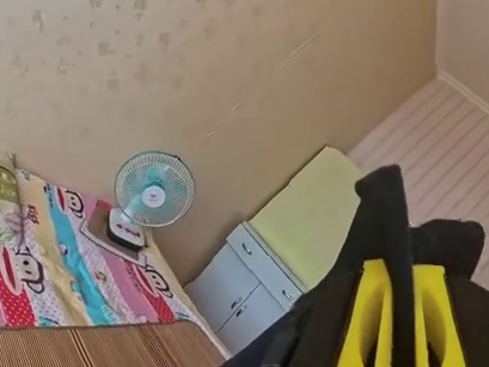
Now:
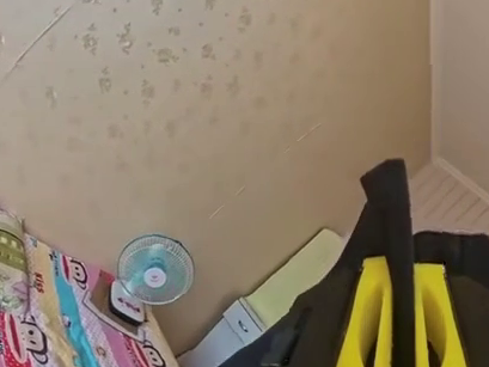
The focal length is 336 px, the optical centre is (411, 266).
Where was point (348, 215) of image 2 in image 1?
[353, 129]
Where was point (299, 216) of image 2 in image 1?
[300, 134]
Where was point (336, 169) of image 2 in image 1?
[337, 81]
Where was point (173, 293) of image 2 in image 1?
[174, 213]
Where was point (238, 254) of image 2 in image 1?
[238, 174]
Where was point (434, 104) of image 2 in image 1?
[438, 17]
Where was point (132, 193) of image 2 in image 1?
[125, 112]
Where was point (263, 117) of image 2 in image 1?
[262, 26]
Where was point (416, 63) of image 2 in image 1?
out of view
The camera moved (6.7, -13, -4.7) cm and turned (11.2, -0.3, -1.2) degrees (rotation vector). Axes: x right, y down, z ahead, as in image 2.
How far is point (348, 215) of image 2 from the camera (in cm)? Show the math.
Match in image 1: (353, 129)
Lens distortion: too large to triangulate
Estimated depth ≈ 261.2 cm
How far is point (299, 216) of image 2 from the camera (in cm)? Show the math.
Match in image 1: (300, 134)
Lens distortion: too large to triangulate
Estimated depth ≈ 222.0 cm
